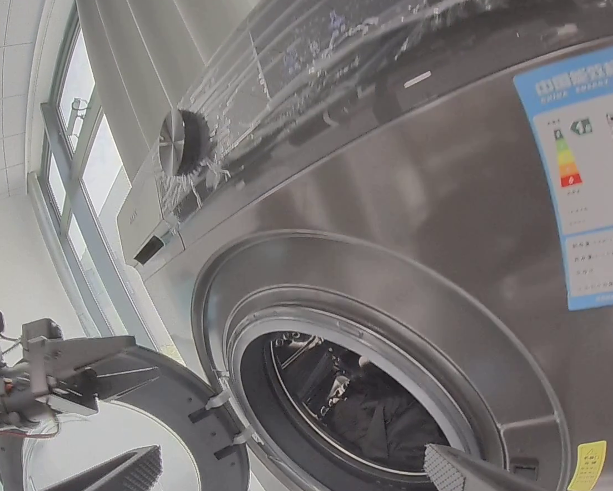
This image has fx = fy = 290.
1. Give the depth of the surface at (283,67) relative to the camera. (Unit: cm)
16.1 cm.
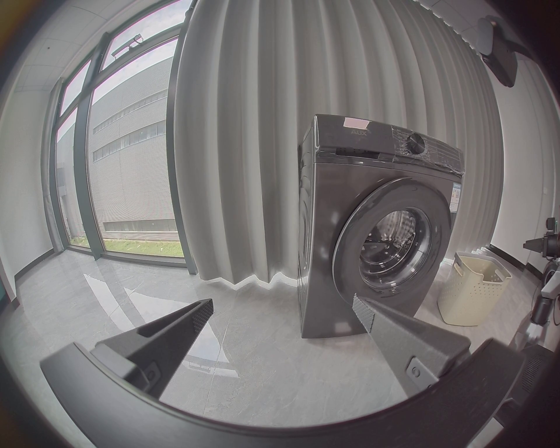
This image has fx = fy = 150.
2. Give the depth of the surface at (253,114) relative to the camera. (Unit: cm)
61.8 cm.
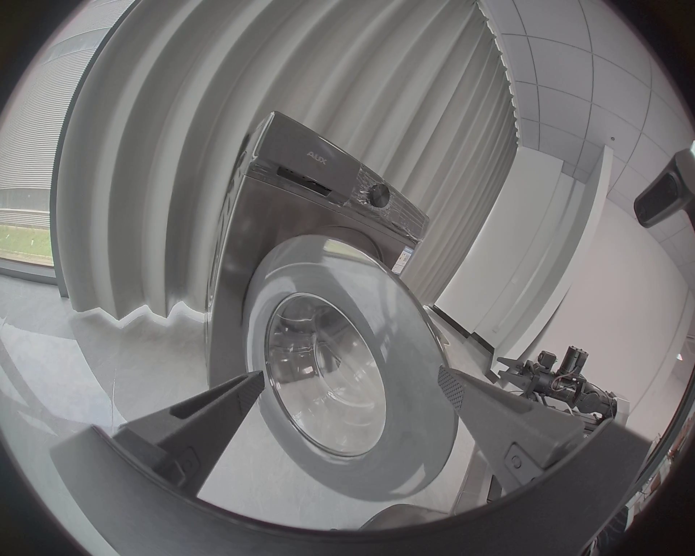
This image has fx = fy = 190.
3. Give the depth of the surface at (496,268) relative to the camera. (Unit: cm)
216.6 cm.
